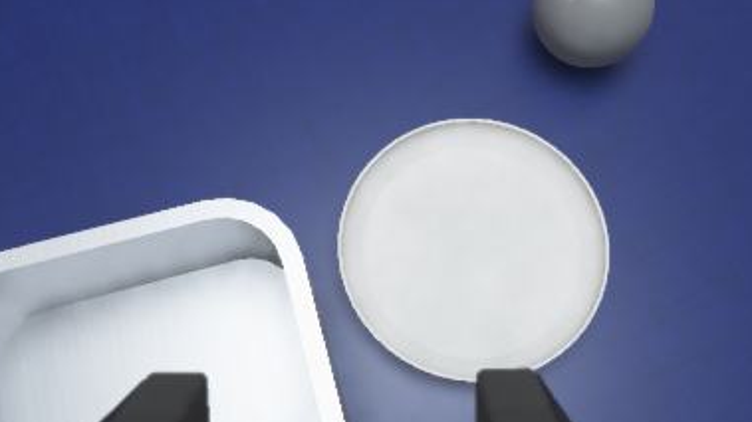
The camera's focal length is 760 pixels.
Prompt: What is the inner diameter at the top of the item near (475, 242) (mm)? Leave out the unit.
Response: 139

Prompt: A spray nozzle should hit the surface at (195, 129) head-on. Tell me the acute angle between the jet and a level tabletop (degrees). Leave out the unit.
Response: 90

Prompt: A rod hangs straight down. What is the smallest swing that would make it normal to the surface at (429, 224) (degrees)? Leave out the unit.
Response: 0

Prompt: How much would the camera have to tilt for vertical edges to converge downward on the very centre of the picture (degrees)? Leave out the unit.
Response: 18

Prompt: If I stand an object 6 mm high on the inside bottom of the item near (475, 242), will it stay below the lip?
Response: Yes

